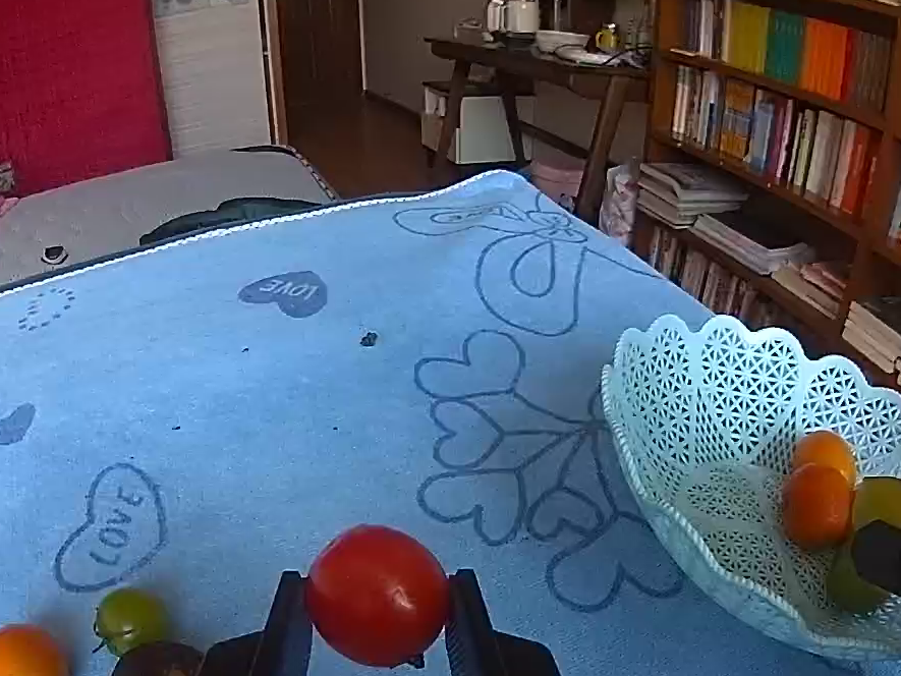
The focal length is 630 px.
- Before I pick it up, is the small red tomato at pixel 375,596 wider than 3.8 cm?
A. No B. Yes
- A. No
- depth from camera for the blue cloth at pixel 182,416
A. 34 cm B. 3 cm C. 16 cm D. 7 cm
- A. 34 cm
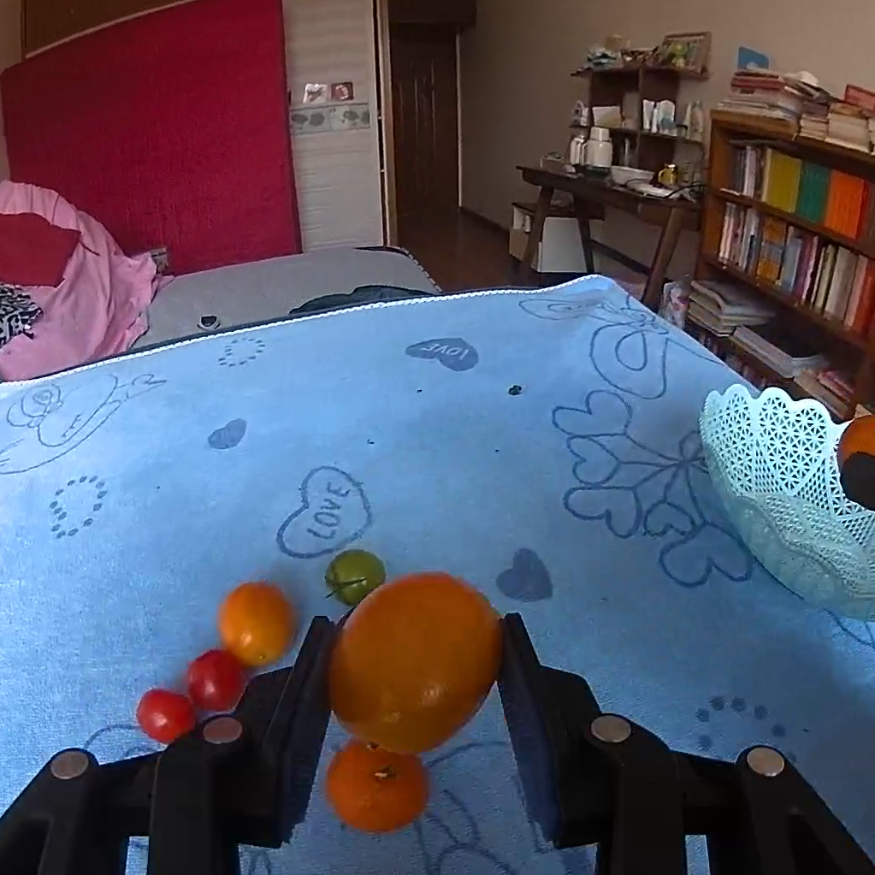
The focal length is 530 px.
- Before I pick it up, is the orange tomato at pixel 419,650 wider than 2 cm?
A. No B. Yes
- B. Yes
- depth from camera for the orange tomato at pixel 419,650
A. 10 cm B. 20 cm C. 40 cm D. 79 cm
- A. 10 cm
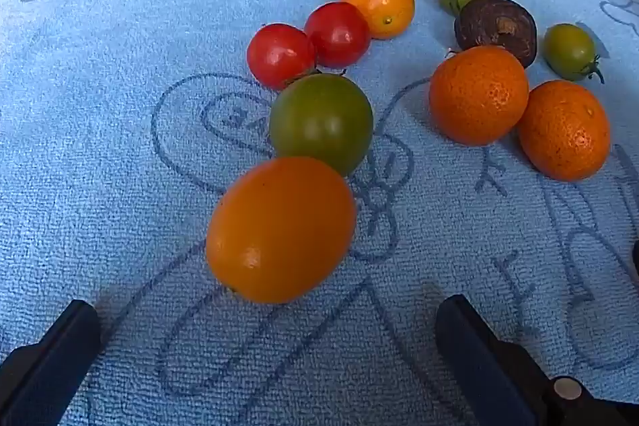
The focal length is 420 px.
- Before I pick it up, is the smooth orange fruit at pixel 280,230 wider than 7 cm?
A. Yes B. No
- B. No
- depth from camera for the green tomato at pixel 321,118
A. 8 cm B. 12 cm C. 5 cm D. 18 cm
- B. 12 cm
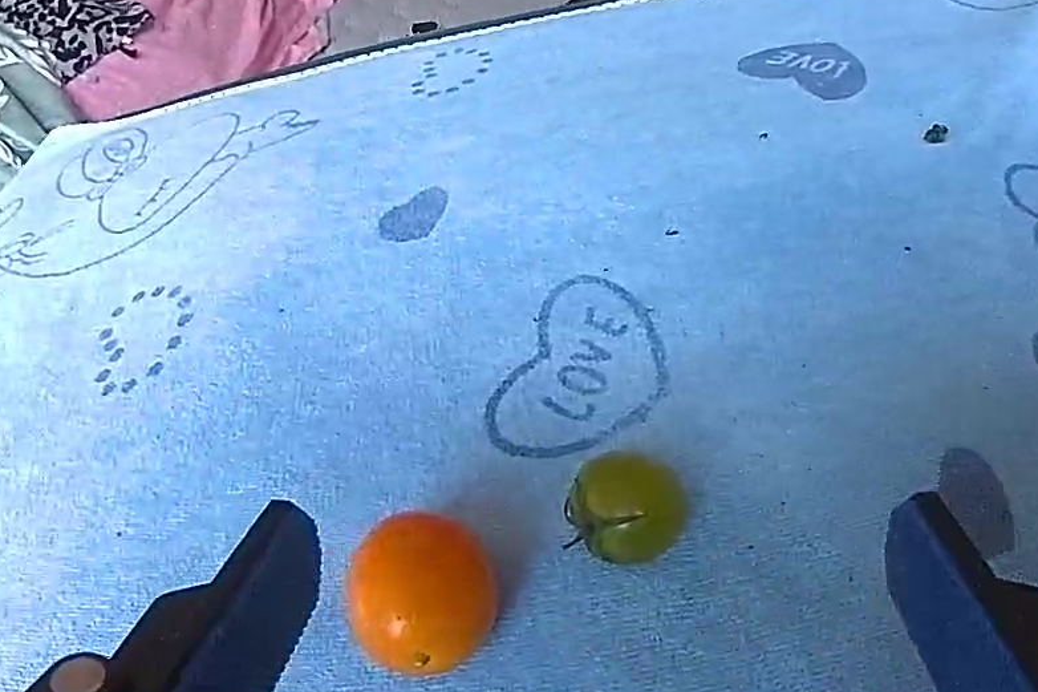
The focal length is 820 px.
- Before I pick it up, is the green tomato at pixel 628,508 wider than 1 cm?
A. No B. Yes
- B. Yes
- depth from camera for the green tomato at pixel 628,508
A. 19 cm B. 44 cm C. 29 cm D. 13 cm
- A. 19 cm
